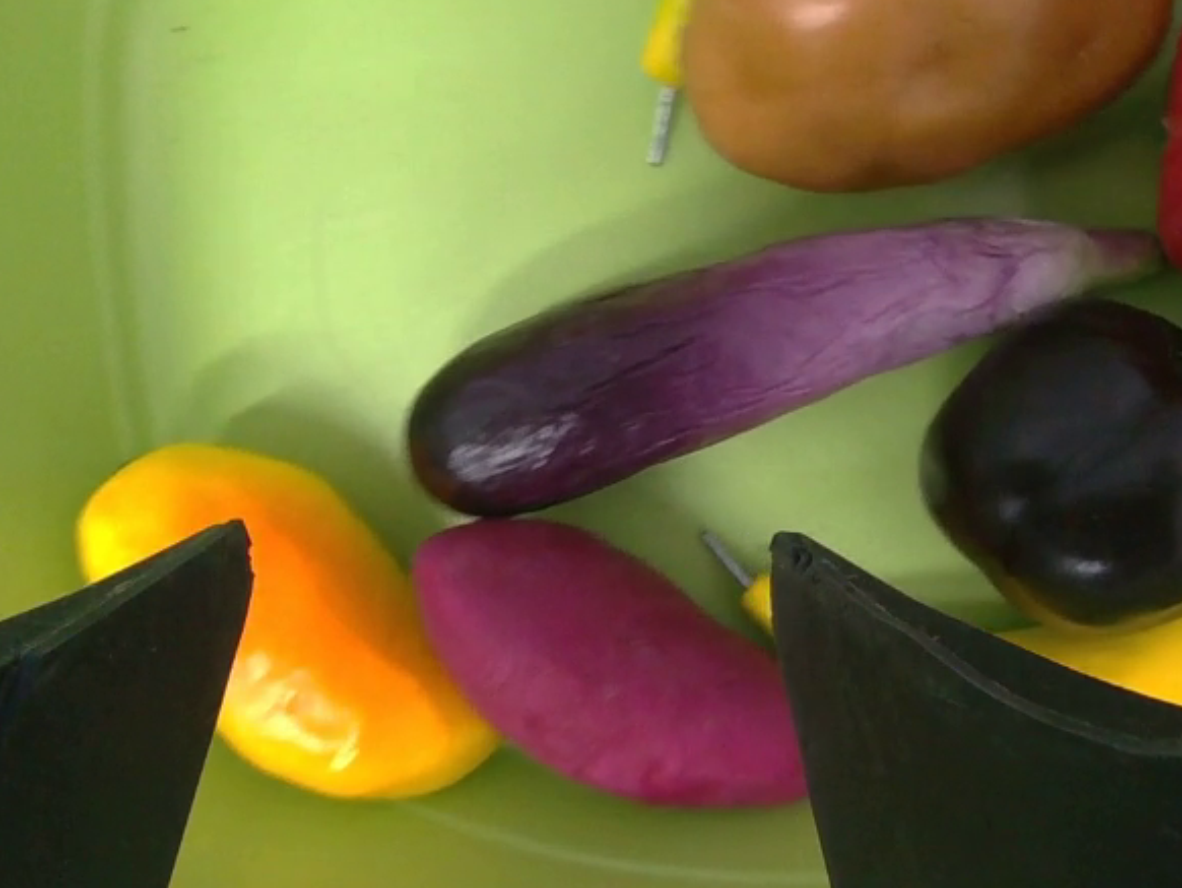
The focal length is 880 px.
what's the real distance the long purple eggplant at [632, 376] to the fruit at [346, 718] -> 4.1 in
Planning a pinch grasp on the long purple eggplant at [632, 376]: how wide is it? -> 1.3 in
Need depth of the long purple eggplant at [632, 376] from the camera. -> 7.3 in
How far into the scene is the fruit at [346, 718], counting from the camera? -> 8.2 in
